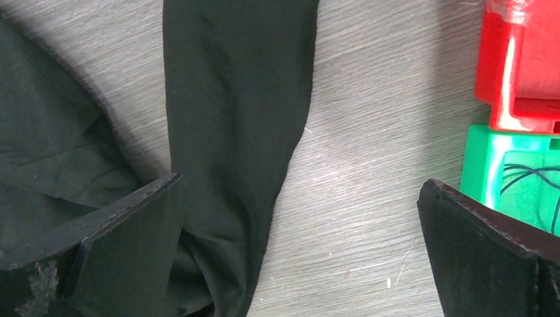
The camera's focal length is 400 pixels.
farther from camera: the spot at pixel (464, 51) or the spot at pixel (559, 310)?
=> The spot at pixel (464, 51).
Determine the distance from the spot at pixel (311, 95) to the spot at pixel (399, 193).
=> Roughly 10.3cm.
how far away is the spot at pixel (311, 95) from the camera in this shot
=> Roughly 30.2cm.
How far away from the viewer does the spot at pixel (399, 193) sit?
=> Roughly 31.0cm.
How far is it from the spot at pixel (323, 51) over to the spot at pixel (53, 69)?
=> Roughly 20.8cm.
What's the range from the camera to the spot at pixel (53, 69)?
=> Roughly 31.6cm.
